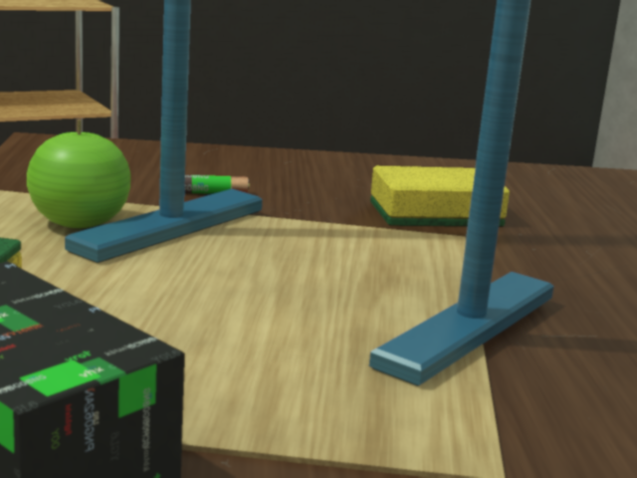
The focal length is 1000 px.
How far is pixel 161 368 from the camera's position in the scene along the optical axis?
37.9 centimetres

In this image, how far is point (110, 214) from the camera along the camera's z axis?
2.196 ft

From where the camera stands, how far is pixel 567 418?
1.586 ft

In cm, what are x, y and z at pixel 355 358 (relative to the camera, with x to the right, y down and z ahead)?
(1.9, 6.2, 52.1)

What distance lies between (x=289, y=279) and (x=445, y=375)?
0.144 m

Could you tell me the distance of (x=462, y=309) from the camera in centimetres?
55.5

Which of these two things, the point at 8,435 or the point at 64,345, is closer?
the point at 8,435

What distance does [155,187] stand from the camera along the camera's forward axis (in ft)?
2.597

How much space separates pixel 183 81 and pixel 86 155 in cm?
7.9

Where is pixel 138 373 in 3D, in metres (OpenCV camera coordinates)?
(-0.066, 0.050, 0.370)

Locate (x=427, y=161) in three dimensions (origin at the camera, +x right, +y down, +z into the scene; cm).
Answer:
(10.1, -7.2, 93.5)

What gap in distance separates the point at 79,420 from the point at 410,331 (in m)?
0.221

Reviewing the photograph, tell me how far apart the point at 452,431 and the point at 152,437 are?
0.145m

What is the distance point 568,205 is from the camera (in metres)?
0.832

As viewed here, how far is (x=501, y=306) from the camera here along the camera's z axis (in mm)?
573

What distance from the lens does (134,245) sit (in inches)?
25.26

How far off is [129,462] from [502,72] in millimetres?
269

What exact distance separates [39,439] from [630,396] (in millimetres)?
304

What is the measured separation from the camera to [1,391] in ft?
1.134
